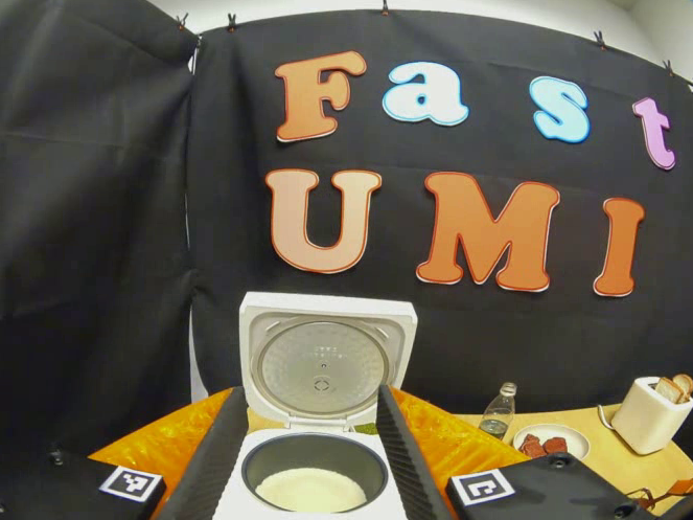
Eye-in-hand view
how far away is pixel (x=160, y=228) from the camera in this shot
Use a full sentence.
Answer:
Pixel (x=160, y=228) sits 0.868 meters from the camera.
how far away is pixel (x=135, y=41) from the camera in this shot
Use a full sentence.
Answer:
Pixel (x=135, y=41) sits 0.639 meters from the camera.
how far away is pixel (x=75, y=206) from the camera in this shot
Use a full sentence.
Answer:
Pixel (x=75, y=206) sits 0.560 meters from the camera.
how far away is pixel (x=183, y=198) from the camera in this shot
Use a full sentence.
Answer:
Pixel (x=183, y=198) sits 0.974 meters from the camera.
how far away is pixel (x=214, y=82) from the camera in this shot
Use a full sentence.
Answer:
Pixel (x=214, y=82) sits 0.939 meters from the camera.
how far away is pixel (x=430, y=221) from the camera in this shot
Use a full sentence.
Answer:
Pixel (x=430, y=221) sits 0.840 meters from the camera.
